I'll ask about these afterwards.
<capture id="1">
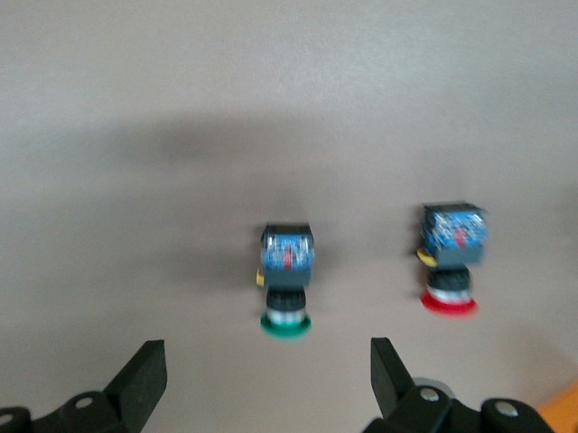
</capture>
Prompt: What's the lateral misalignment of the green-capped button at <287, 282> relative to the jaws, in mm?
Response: Right by 9 mm

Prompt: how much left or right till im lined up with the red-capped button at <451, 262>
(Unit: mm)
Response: Right by 120 mm

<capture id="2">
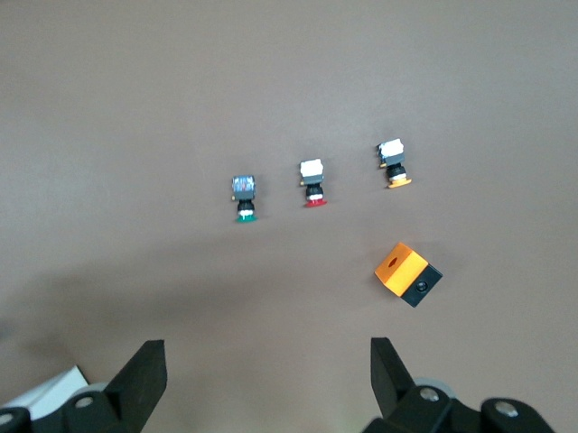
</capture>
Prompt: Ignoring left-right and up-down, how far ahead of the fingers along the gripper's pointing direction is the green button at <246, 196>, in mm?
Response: 431 mm

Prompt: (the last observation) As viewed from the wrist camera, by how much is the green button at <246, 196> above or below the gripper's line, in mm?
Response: Up by 47 mm

